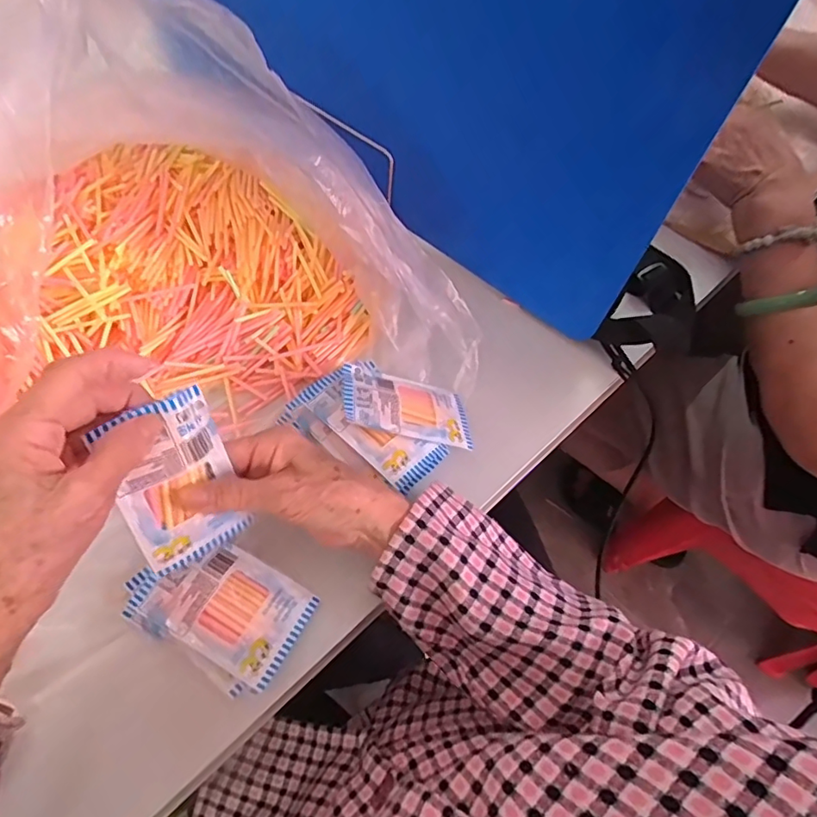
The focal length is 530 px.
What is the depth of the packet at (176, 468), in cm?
30.9
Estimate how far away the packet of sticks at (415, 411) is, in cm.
42.0
